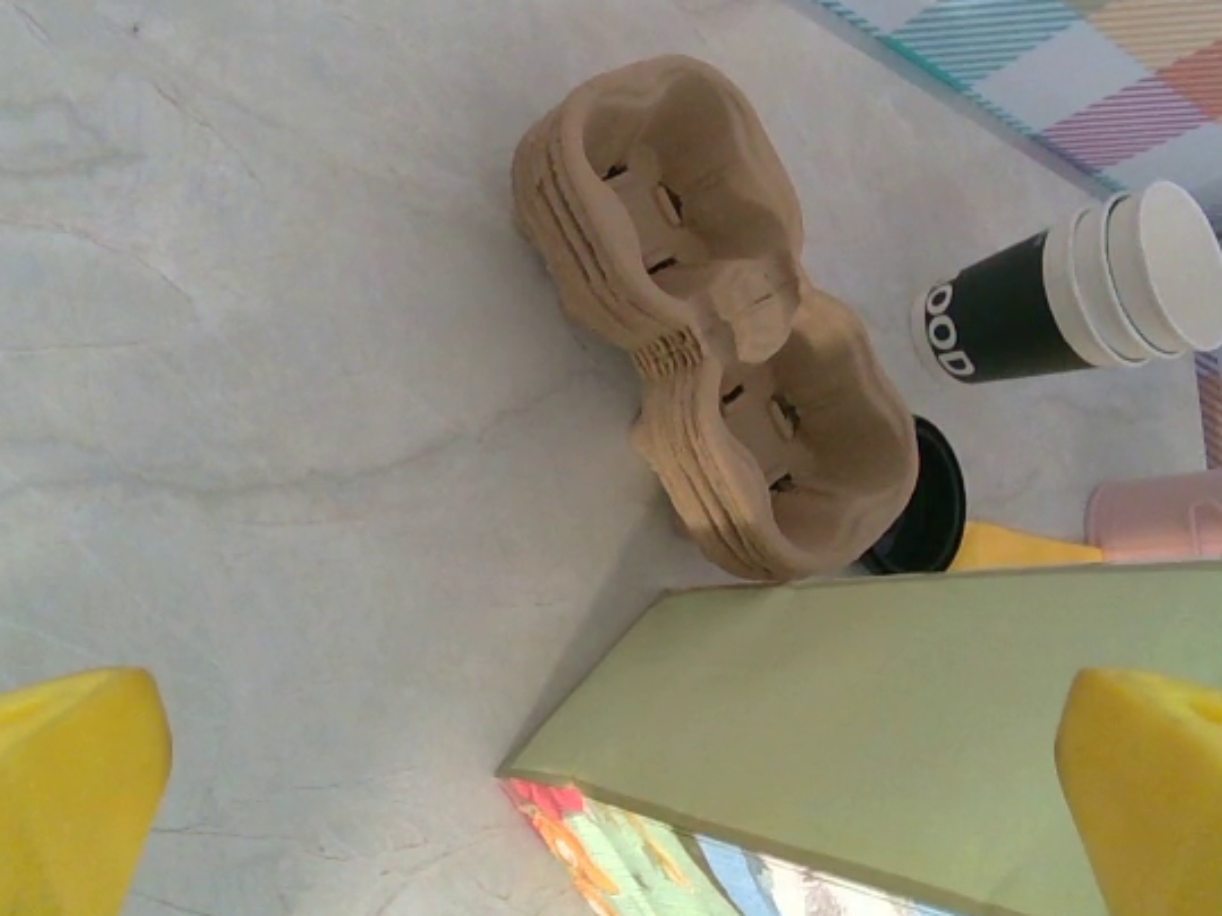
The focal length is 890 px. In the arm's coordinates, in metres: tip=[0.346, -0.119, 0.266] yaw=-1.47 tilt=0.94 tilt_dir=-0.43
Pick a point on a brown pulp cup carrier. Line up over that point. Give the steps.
Brown pulp cup carrier: pixel (722, 323)
Where the gripper would land: (175, 691)
Offset right in the image ~ 0.161 m
Offset up in the image ~ 0.132 m
Image right, in the arm's axes = (cos(yaw), sin(yaw)) = (cos(-1.47), sin(-1.47)) = (0.101, -0.995)
Image up, in the arm's axes = (-sin(yaw), cos(yaw)) = (0.995, 0.101)
Move = offset right * image right + offset up * image up = 0.161 * (0.101, -0.995) + 0.132 * (0.995, 0.101) = (0.148, -0.147) m
Goal = tip + move = (0.346, -0.119) + (0.148, -0.147) = (0.494, -0.266) m
Length of the move = sqrt(0.148**2 + (-0.147)**2) = 0.209 m
Lined up before the move (within 0.02 m)? 0.209 >= 0.02, so no
